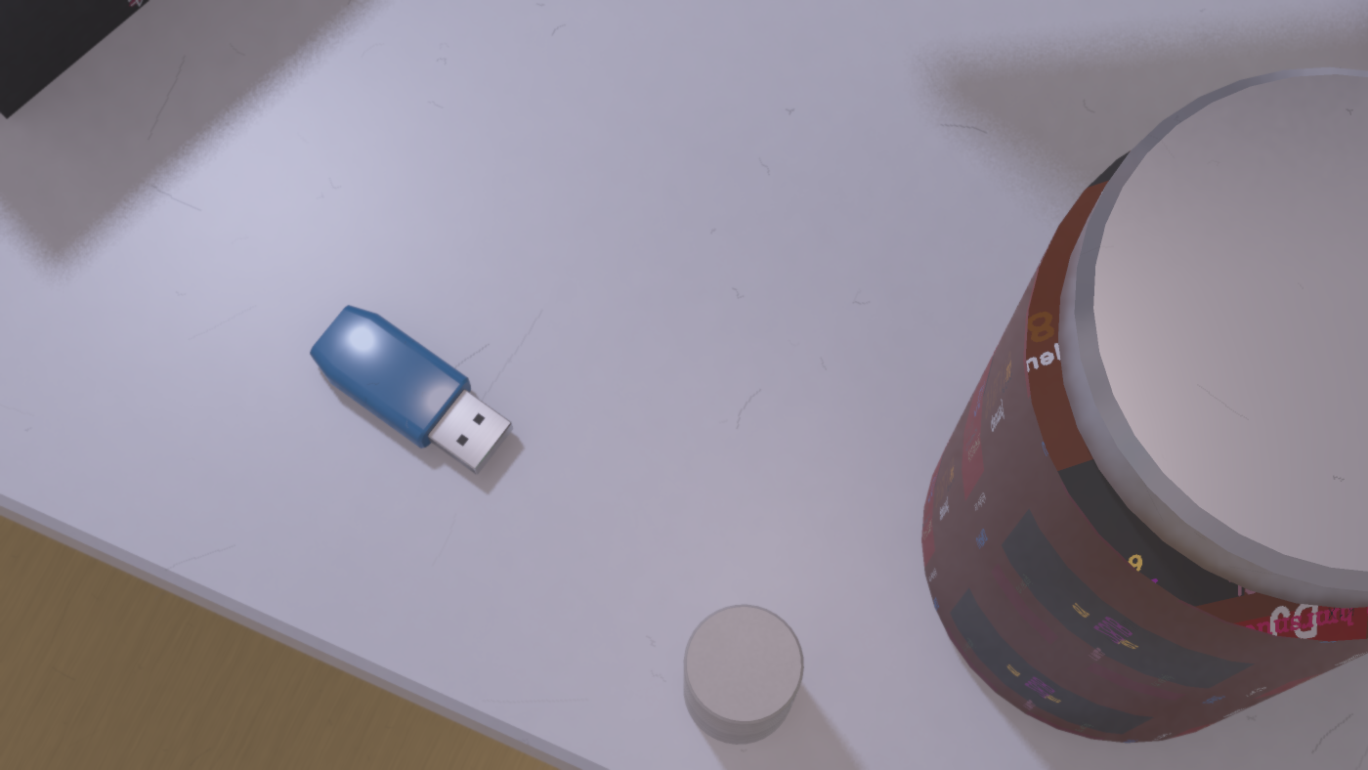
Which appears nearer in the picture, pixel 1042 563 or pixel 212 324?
pixel 1042 563

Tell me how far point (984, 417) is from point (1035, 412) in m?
0.039

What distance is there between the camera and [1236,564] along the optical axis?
238 mm

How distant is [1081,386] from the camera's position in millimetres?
245

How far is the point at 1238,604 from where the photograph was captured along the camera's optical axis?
24.9 cm

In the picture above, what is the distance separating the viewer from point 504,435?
380 mm

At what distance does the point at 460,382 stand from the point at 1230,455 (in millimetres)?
181

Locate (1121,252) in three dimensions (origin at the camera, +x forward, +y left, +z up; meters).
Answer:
(0.244, -0.055, 0.017)

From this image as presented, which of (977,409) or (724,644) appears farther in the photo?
(724,644)

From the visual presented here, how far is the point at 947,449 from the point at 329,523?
0.401 feet

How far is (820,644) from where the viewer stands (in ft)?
1.225

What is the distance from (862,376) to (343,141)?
11.9cm

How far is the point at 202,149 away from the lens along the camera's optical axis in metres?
0.403

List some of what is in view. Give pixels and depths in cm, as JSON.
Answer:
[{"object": "plug", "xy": [408, 387], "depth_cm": 37.9}]

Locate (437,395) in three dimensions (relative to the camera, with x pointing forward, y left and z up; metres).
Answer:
(0.378, 0.048, -0.002)

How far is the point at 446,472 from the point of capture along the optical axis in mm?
383

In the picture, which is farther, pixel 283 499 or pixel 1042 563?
pixel 283 499

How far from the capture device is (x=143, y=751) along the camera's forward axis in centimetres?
121.3
